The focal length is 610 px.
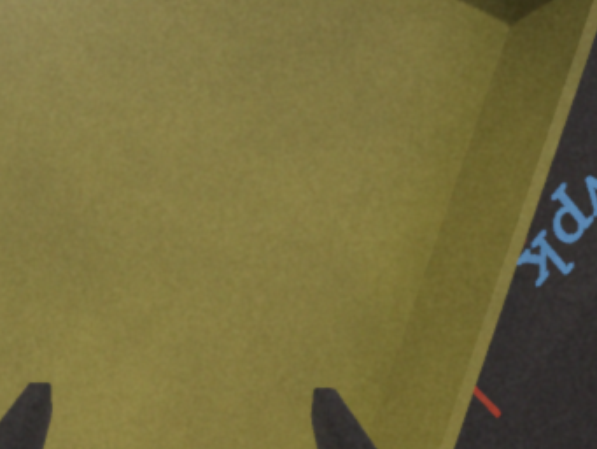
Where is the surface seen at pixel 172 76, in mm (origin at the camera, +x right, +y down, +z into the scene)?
(-44, -51, 205)

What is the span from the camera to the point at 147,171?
0.206m

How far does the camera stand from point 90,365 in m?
0.208

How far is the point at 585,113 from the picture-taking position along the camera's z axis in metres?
0.282

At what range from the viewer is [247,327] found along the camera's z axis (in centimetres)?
23.0

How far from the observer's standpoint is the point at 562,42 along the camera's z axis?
230mm

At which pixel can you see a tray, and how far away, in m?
(63, 155), 0.194 m

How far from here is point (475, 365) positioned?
0.224 metres

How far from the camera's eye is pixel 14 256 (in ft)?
0.631

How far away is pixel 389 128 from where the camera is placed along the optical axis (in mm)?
242

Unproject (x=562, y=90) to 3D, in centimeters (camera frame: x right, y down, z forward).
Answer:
(8.8, -4.6, 22.3)
